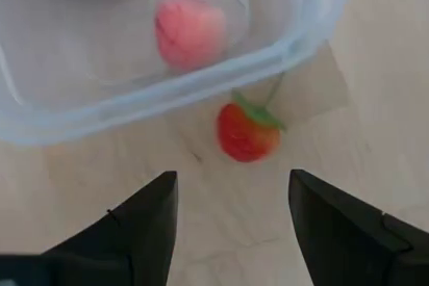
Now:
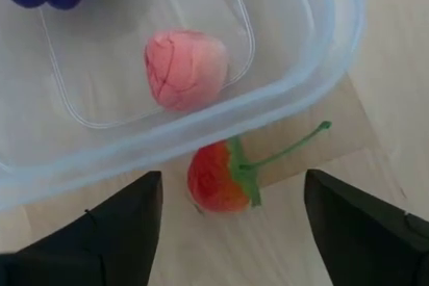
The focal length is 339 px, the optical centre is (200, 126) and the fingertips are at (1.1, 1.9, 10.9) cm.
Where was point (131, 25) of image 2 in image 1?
out of view
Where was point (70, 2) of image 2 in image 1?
out of view
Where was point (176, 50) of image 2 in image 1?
[184, 16]
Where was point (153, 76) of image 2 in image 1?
[163, 38]
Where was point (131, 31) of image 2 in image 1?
out of view
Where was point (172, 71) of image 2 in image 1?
[180, 34]
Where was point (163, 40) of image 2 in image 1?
[173, 6]
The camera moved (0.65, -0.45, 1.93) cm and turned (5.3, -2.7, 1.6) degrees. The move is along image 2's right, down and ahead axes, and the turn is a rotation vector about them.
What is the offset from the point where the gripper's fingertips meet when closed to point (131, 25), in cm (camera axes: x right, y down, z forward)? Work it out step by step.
Same point in image 1: out of view, so can't triangulate
Depth by eye: about 13.5 cm
Right of the camera = (x - centre x) * depth / focal length = (131 - 200) * 13.5 / 339 = -2.7 cm
Down from the camera = (y - centre y) * depth / focal length = (25 - 126) * 13.5 / 339 = -4.0 cm
From the fingertips = (right, down, depth) - fingertips = (-2.7, -4.0, 13.5) - (1.1, 1.9, 10.9) = (-3.8, -5.9, 2.6) cm
Between the fingers? no
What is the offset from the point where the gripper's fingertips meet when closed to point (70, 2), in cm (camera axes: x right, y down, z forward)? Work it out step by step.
Same point in image 1: out of view, so can't triangulate
Depth by eye: about 12.0 cm
Right of the camera = (x - centre x) * depth / focal length = (70 - 200) * 12.0 / 339 = -4.6 cm
Down from the camera = (y - centre y) * depth / focal length = (2 - 126) * 12.0 / 339 = -4.4 cm
From the fingertips = (right, down, depth) - fingertips = (-4.6, -4.4, 12.0) - (1.1, 1.9, 10.9) = (-5.7, -6.3, 1.1) cm
Between the fingers? no
